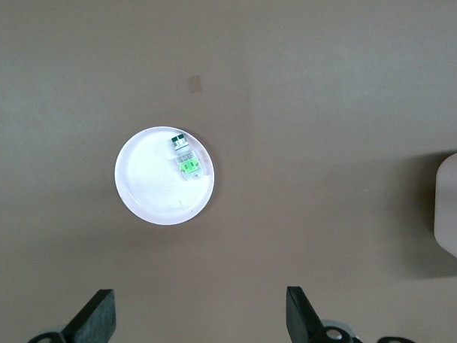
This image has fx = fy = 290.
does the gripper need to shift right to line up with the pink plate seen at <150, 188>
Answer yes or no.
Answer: No.
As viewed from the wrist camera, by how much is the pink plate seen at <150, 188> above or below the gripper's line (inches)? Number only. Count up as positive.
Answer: +0.7
